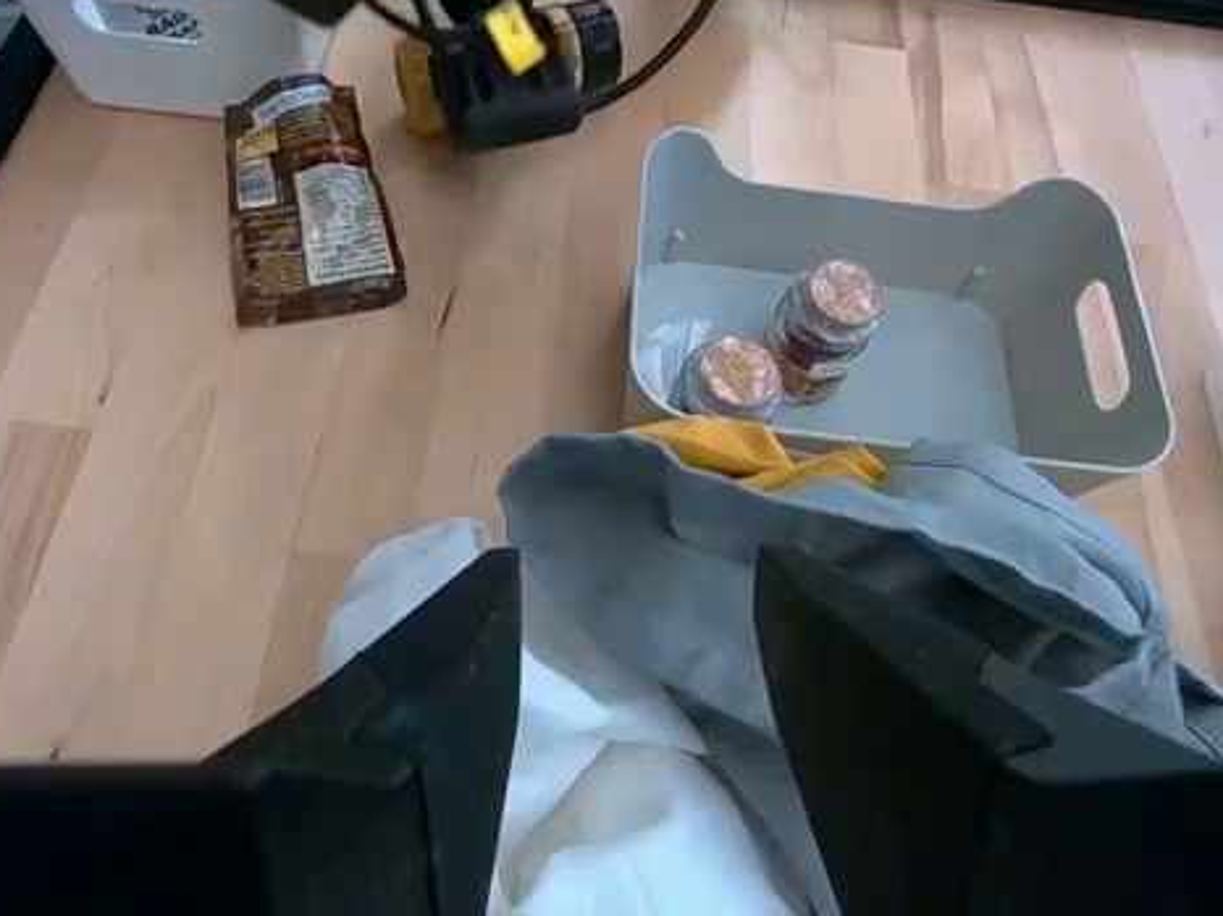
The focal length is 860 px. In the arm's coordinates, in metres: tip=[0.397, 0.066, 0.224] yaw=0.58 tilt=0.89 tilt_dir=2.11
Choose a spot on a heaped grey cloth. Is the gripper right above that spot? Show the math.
Heaped grey cloth: at (843, 539)
Going straight down, the gripper lands at: (573, 736)
Error right in the image ~ 0.058 m
Error up in the image ~ 0.038 m
Image right, in the arm's axes = (cos(yaw), sin(yaw)) = (cos(0.58), sin(0.58)) = (0.836, 0.548)
Image up, in the arm's axes = (-sin(yaw), cos(yaw)) = (-0.548, 0.836)
Move = error right * image right + error up * image up = 0.058 * (0.836, 0.548) + 0.038 * (-0.548, 0.836) = (0.028, 0.064) m
Goal = tip + move = (0.397, 0.066) + (0.028, 0.064) = (0.425, 0.130) m
Distance to move = sqrt(0.028**2 + 0.064**2) = 0.070 m
Lined up (within 0.02 m)? 0.070 >= 0.02, so no
